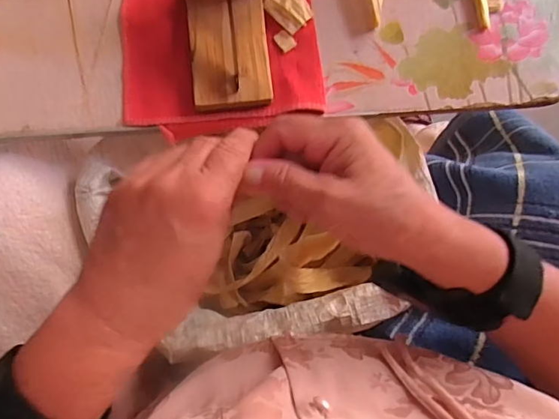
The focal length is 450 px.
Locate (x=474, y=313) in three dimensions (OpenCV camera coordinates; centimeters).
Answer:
(11.2, 6.0, 27.4)

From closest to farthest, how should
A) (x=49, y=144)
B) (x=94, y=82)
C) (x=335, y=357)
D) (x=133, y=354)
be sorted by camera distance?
(x=133, y=354), (x=335, y=357), (x=94, y=82), (x=49, y=144)

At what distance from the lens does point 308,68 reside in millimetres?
361

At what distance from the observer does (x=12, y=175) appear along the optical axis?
357 millimetres

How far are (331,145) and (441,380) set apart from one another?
15.2 cm

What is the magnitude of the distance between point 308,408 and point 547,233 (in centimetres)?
27.8

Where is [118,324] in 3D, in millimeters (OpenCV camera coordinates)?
(-81, 58, 225)

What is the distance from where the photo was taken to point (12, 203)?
349 mm

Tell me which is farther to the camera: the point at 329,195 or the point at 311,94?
the point at 311,94

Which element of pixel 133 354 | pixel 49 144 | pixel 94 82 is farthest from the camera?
pixel 49 144

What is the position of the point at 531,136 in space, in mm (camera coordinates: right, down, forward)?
(254, -75, 473)

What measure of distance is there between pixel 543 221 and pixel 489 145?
14.9 centimetres

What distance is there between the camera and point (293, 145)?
264 millimetres

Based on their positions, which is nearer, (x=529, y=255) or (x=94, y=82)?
(x=529, y=255)

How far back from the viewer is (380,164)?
254mm

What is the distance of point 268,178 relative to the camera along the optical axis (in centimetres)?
26.3

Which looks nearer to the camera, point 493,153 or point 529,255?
point 529,255

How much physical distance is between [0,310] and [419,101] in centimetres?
37.3

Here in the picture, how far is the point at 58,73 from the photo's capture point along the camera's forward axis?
1.149 ft

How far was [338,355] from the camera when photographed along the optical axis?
0.967 feet

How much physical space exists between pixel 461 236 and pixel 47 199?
316mm

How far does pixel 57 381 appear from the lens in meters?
0.218

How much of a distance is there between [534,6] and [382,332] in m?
0.316
